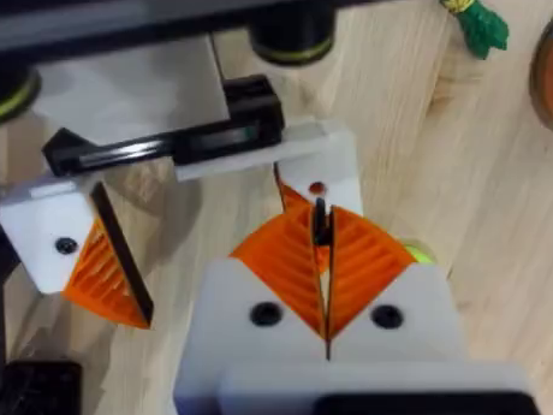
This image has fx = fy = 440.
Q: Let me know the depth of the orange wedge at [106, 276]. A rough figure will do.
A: 24cm.
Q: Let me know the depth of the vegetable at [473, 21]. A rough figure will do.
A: 36cm.
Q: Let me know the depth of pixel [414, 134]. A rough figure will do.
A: 41cm.
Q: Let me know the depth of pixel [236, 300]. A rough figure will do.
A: 15cm.
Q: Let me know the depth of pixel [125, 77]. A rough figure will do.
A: 13cm.
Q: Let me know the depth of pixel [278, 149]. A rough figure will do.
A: 20cm.
